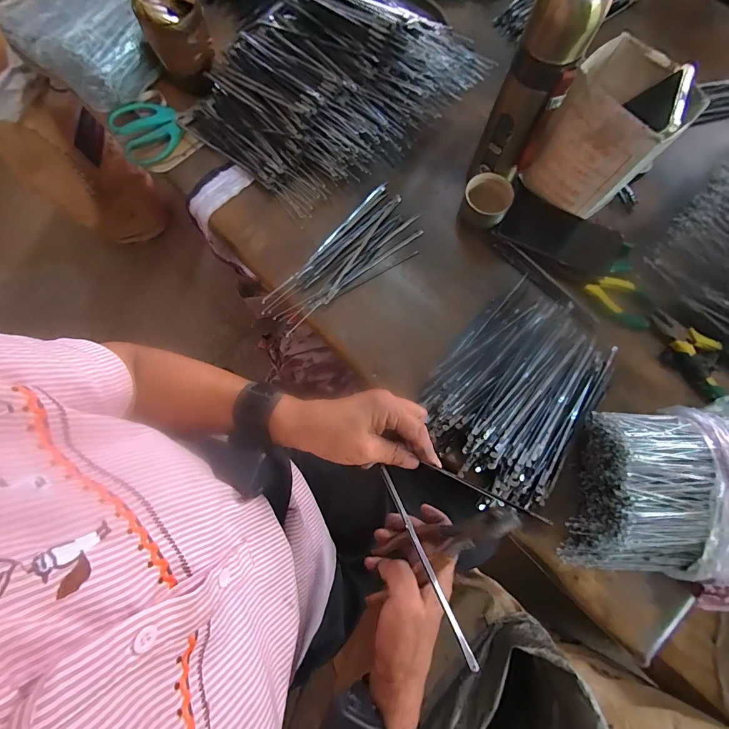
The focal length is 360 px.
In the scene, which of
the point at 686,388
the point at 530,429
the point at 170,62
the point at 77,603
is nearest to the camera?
the point at 77,603

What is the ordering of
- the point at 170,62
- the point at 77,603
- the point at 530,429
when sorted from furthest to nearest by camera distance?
1. the point at 170,62
2. the point at 530,429
3. the point at 77,603

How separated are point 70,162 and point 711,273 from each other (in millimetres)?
1289

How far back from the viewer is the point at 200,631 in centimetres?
20.3

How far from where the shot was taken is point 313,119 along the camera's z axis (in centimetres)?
47.8

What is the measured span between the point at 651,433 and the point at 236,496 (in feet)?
1.388

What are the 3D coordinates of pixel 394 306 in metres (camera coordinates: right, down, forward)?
(0.041, -0.081, 0.498)

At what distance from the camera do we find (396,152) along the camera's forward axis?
1.752ft

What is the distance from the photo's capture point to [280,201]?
1.720ft

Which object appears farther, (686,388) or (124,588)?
(686,388)

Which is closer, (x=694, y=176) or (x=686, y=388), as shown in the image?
(x=686, y=388)

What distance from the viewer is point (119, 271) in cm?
112.9

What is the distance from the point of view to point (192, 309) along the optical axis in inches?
45.51

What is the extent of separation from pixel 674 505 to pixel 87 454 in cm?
50.8

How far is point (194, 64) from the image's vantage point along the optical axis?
0.519 metres

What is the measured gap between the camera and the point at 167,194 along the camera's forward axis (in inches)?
44.36

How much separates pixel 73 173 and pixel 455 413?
1101 millimetres

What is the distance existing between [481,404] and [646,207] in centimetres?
41.8

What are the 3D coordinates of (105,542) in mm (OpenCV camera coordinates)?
(-133, 91, 184)

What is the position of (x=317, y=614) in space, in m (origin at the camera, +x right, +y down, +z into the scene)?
(-0.050, 0.267, 0.383)

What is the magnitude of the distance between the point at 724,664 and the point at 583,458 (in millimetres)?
495

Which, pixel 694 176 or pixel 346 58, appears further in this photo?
pixel 694 176

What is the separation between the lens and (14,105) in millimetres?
747
